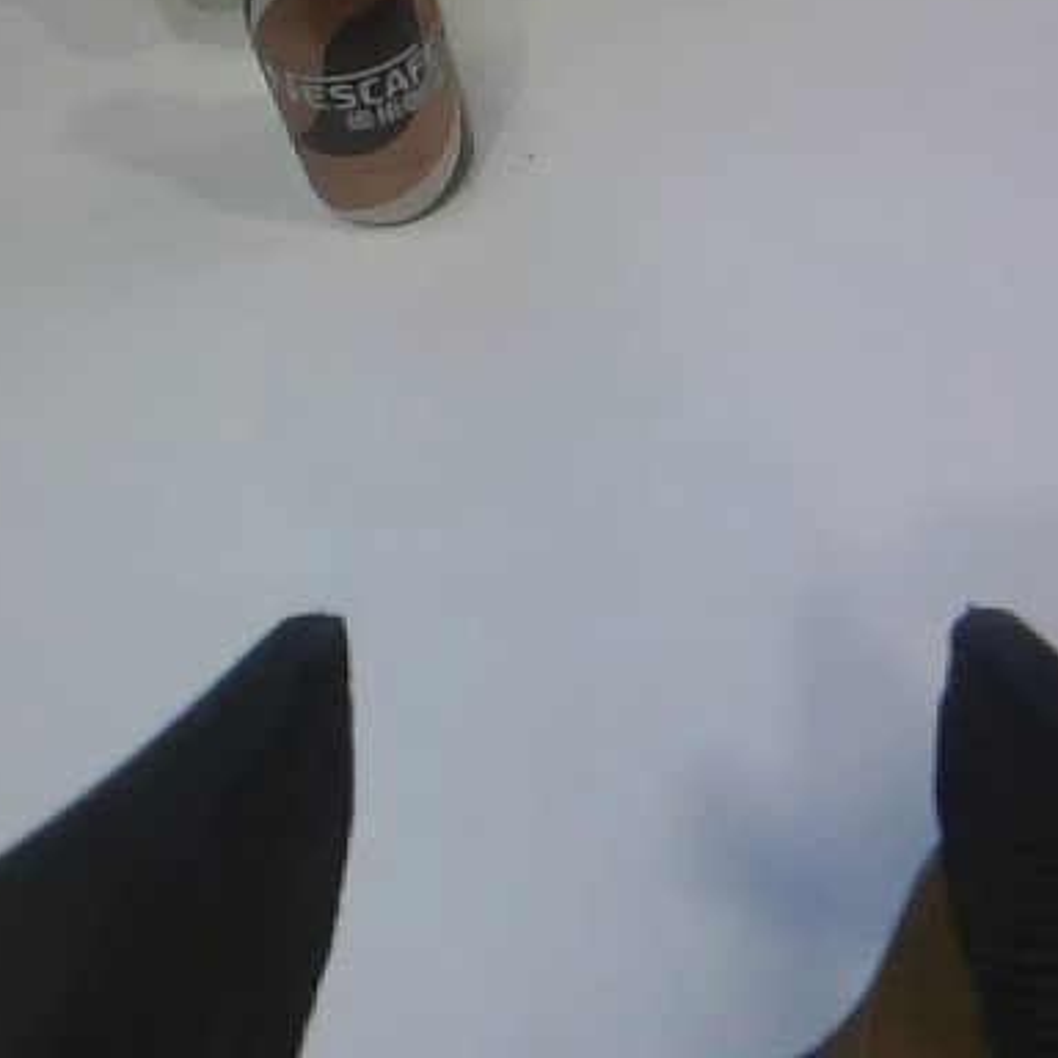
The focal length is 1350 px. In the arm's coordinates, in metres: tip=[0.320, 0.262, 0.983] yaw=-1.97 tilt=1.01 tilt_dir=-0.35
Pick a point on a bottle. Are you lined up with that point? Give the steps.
Bottle: at (348, 26)
Spot straight below the gripper: below the image
Offset right in the image ≈ -0.093 m
Offset up in the image ≈ 0.258 m
Image right, in the arm's axes = (cos(yaw), sin(yaw)) = (cos(-1.97), sin(-1.97)) = (-0.389, -0.921)
Image up, in the arm's axes = (-sin(yaw), cos(yaw)) = (0.921, -0.389)
Move = offset right · image right + offset up · image up = -0.093 · (-0.389, -0.921) + 0.258 · (0.921, -0.389) = (0.274, -0.015) m
New position = tip + move = (0.320, 0.262) + (0.274, -0.015) = (0.594, 0.247) m
Length of the move = √(0.274² + (-0.015)²) = 0.274 m
Lined up (within 0.02 m)? 0.274 ≥ 0.02, so no
